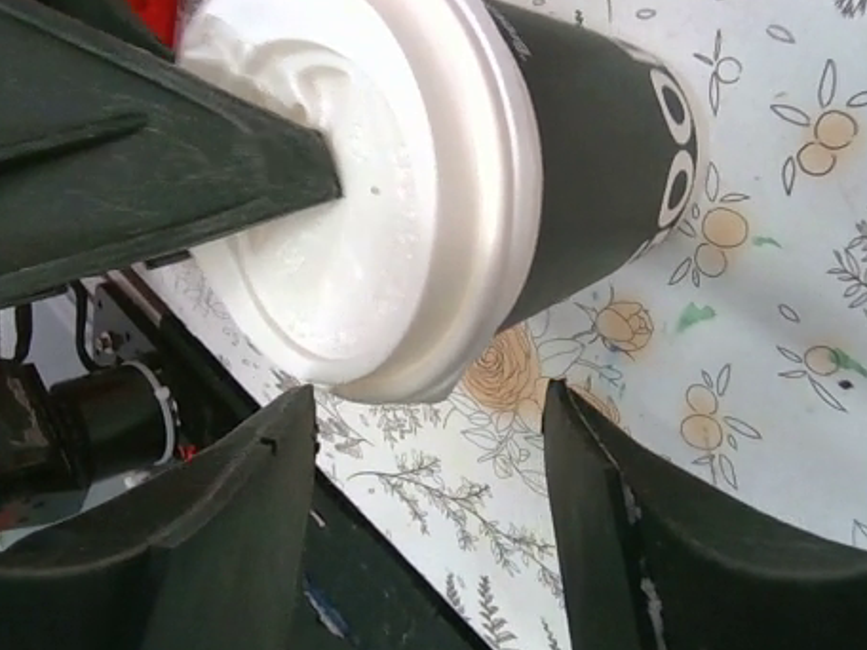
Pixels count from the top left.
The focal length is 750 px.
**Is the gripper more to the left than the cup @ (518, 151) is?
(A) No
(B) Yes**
B

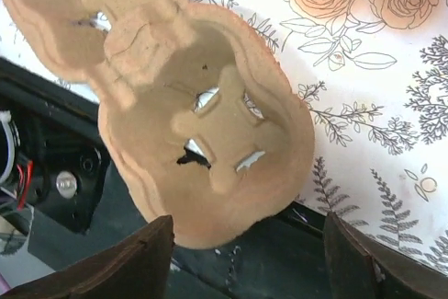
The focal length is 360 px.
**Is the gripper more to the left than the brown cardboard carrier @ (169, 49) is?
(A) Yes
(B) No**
B

